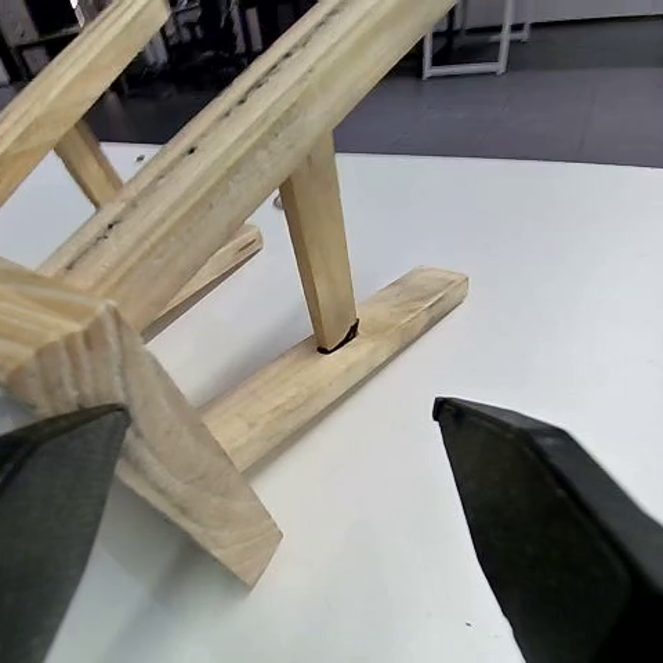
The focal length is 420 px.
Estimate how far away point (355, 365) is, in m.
0.214
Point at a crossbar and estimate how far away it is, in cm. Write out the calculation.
Pixel: (322, 249)
Opposite edges: (293, 247), (345, 240)
Span in pixels = sqrt((345 - 293)^2 + (247 - 240)^2) = 52 px
True span: about 2.4 cm
Distance from the camera = focal length * true span / span in pixels = 420 * 2.4 / 52 = 19.4 cm
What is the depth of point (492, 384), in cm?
21.5
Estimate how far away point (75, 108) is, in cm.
24.9
